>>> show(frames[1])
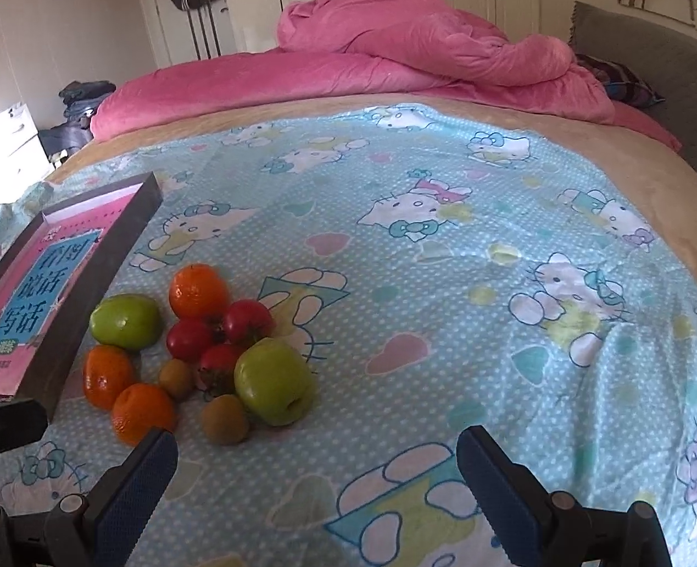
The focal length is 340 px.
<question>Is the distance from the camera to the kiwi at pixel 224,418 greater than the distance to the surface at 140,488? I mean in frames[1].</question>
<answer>Yes.</answer>
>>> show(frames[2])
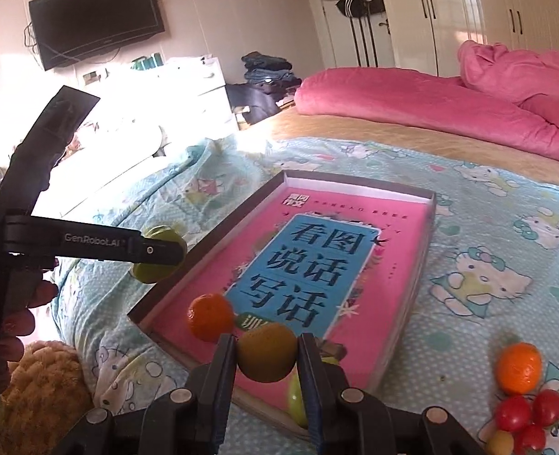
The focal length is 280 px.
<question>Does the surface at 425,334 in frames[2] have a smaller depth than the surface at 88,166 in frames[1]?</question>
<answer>Yes.</answer>
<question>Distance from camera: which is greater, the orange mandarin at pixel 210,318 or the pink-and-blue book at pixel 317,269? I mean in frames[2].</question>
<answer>The pink-and-blue book.</answer>
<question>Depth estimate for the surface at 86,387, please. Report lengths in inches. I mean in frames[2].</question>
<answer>8.6 inches.</answer>
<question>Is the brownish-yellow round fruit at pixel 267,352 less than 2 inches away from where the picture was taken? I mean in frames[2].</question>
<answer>No.</answer>
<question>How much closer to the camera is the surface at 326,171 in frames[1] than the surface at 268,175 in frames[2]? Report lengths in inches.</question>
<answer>4.0 inches.</answer>
